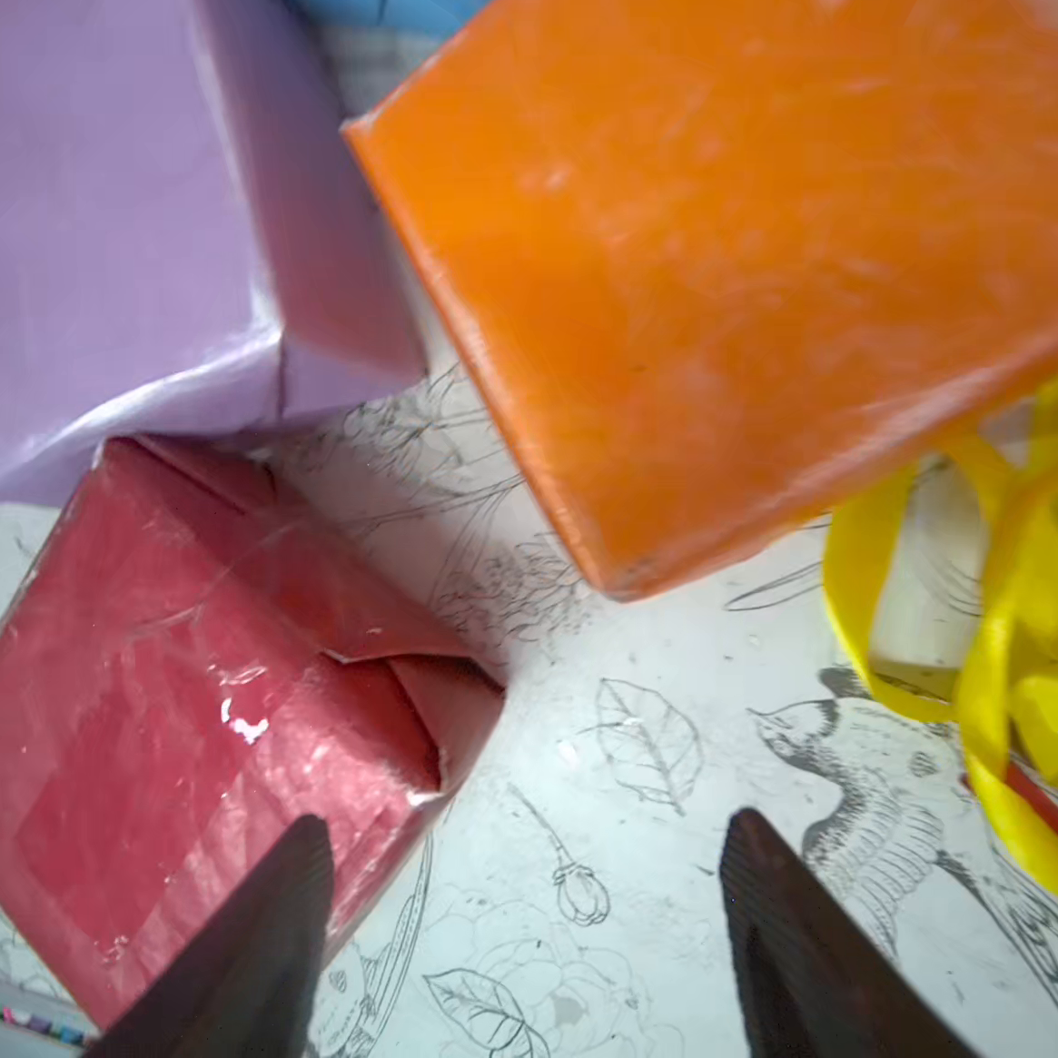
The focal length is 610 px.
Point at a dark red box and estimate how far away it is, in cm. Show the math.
Position in the image: (197, 687)
Opposite edges: (6, 618), (380, 891)
Size in the image = √((380 − 6)² + (891 − 618)²) = 463 px
Real size ≈ 13.3 cm
Distance = focal length × real size / size in the image = 610 × 13.3 / 463 = 17.5 cm
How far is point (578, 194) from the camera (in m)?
0.14
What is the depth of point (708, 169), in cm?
13.0
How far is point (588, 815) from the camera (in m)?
0.22
